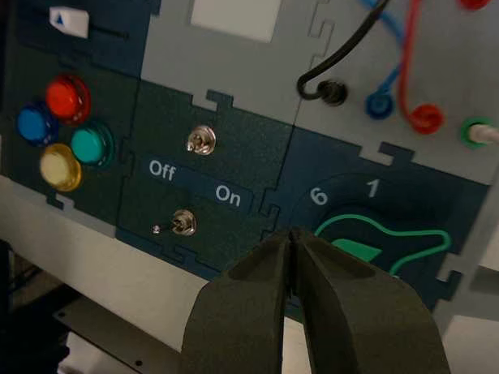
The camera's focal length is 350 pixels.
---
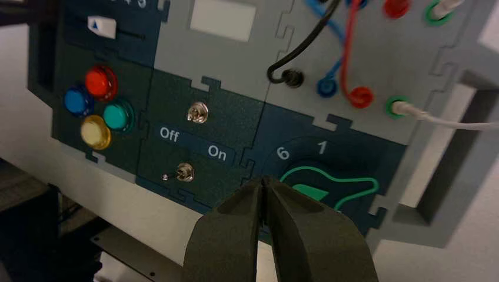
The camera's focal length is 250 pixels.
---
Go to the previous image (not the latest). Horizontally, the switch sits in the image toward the left.
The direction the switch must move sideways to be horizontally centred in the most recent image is right.
